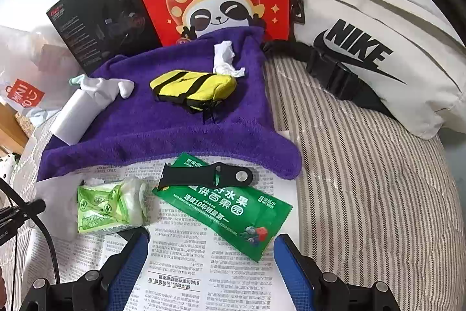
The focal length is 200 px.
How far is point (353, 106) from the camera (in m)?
0.198
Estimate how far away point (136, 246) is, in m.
0.096
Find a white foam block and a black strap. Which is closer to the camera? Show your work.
White foam block: at (77, 115), depth ≈ 23.4 cm
Black strap: at (207, 177), depth ≈ 18.6 cm
Compare the depths: 18.6 < 23.4
Answer: black strap
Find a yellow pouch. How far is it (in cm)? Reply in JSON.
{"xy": [194, 88], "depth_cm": 20.8}
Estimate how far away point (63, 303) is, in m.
0.055
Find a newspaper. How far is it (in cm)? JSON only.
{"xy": [207, 303], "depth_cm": 14.2}
